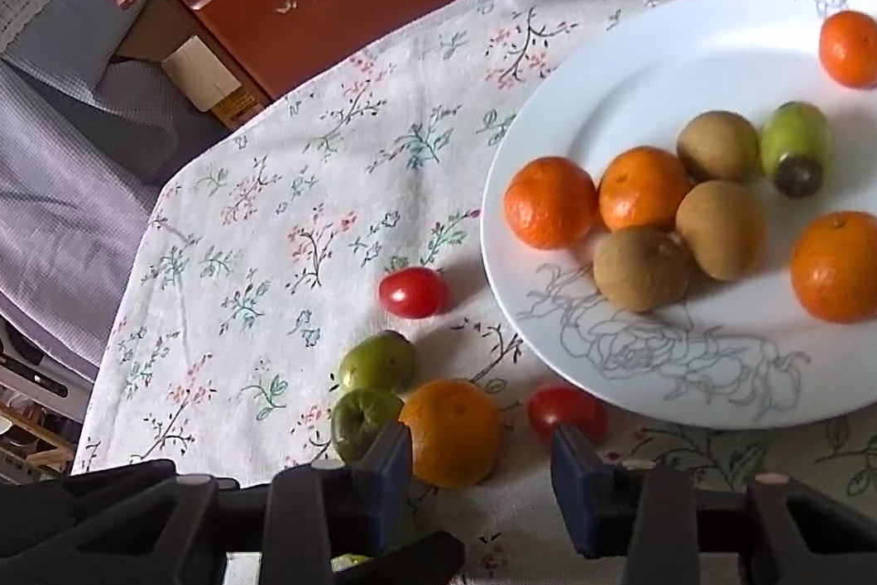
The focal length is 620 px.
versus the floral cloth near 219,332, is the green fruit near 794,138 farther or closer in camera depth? closer
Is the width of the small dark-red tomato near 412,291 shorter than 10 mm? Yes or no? no
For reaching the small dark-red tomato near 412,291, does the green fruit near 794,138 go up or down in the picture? down
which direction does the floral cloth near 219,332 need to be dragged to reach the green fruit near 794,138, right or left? right
